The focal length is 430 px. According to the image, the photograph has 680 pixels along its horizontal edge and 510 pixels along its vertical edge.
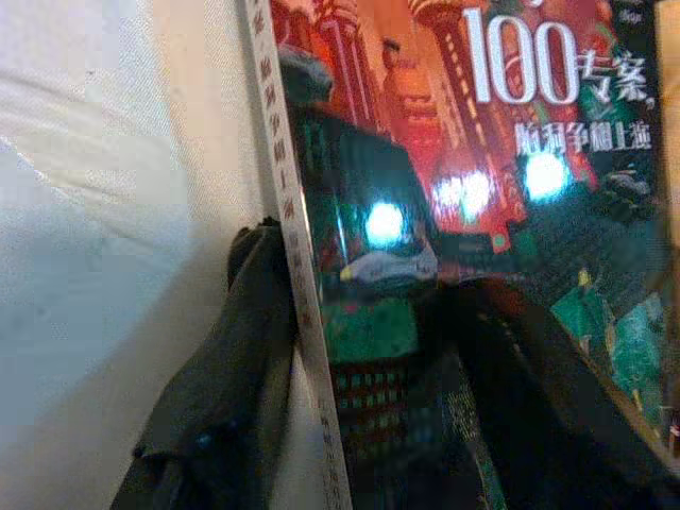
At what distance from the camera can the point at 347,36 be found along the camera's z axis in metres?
0.086

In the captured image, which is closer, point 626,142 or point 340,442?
point 340,442

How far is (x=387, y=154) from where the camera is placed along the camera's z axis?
0.089 metres

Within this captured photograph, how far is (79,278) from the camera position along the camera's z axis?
0.079 metres

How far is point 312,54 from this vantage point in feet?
0.269

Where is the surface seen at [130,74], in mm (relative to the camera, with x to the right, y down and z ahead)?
(-44, -37, 89)

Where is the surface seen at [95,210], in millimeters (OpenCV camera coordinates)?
(-47, -9, 82)

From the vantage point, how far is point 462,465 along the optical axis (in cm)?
9.3

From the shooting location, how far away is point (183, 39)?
9.5 centimetres

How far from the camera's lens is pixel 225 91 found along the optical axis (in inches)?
3.92

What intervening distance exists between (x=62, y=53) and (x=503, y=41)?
0.094 metres

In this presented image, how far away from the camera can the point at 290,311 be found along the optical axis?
84mm

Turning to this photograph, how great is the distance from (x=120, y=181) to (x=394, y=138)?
0.056 metres

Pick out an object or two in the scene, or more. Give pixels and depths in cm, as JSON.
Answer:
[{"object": "book", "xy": [424, 137], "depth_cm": 9.4}]

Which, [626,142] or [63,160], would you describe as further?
[626,142]

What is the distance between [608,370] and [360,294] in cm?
8.0

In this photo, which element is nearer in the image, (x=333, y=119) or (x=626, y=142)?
(x=333, y=119)
